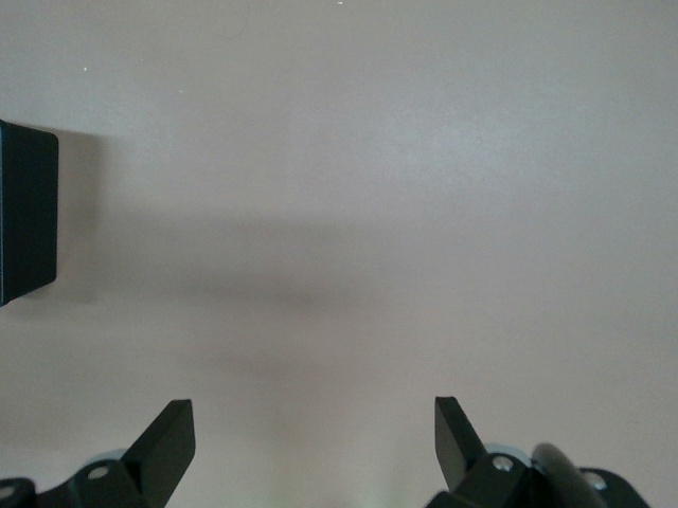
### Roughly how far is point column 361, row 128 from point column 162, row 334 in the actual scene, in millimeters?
428 mm.

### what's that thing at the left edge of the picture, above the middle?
it's a dark, box-like object that's partly cut off by the edge of the frame.

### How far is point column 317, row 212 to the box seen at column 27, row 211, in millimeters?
382 mm.

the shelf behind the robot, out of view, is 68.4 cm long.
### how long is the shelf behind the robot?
68.4 cm

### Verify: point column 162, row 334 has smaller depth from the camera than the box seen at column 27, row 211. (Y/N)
N.

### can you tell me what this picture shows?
a mostly bare, pale surface with a dark boxy object at the left edge and two black gripper fingers poking in at the bottom.

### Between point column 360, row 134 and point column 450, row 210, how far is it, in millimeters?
159 mm.

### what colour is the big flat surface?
light greyish beige

